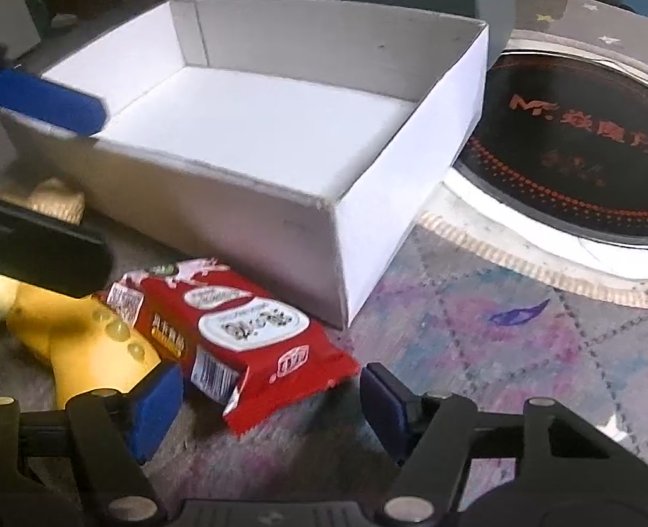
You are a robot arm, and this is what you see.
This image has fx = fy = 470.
Q: Depth comparison between the red snack packet at pixel [239, 326] and the tan plush at pixel [55, 198]: which is farther? Answer in JSON.
A: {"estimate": "tan plush"}
Q: Estimate, in the real 3D scene, the distance from the round black cooktop at pixel [593, 161] to the yellow toy at pixel [86, 345]. In metres, please. Roughly is fine. Answer in JSON.
A: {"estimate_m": 0.29}
Q: How far off is the spot at pixel [126, 38] from whoever took this picture in metres? Roughly is fine. Answer in JSON.
A: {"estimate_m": 0.32}
Q: How far from the camera would you say the yellow toy at pixel [86, 345] is in metres? Roughly is fine. Answer in JSON.
A: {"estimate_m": 0.15}
Q: depth from camera for the round black cooktop at pixel [593, 161]
In metres, please. Roughly is fine. Answer in JSON.
A: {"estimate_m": 0.26}
Q: What's the z-distance of the empty white box at pixel [270, 123] from the camera in metres? Roughly is fine. Answer in JSON.
A: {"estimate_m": 0.30}
Q: What's the distance to the spot at pixel [32, 358] from the camera position in metres? Roughly is fine. Answer in JSON.
A: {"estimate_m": 0.20}
